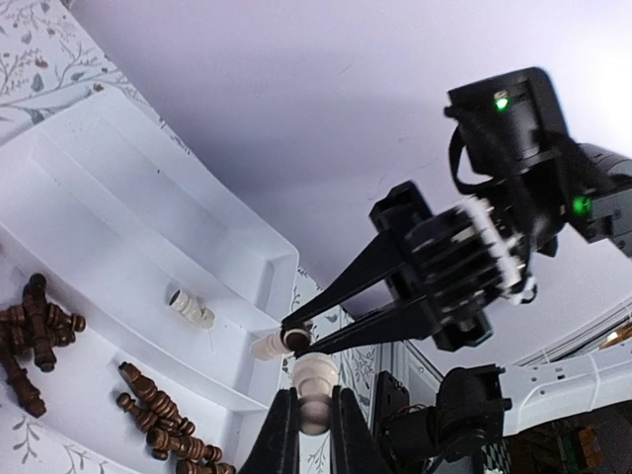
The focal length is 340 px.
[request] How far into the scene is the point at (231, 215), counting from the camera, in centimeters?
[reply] about 34.4 cm
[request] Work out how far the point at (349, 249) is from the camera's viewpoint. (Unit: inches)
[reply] about 19.0 in
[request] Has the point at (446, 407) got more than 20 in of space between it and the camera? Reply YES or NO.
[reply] NO
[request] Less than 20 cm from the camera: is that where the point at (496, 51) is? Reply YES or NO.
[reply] NO
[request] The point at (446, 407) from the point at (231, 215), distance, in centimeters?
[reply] about 29.9 cm
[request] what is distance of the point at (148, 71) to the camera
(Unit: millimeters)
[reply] about 388 mm
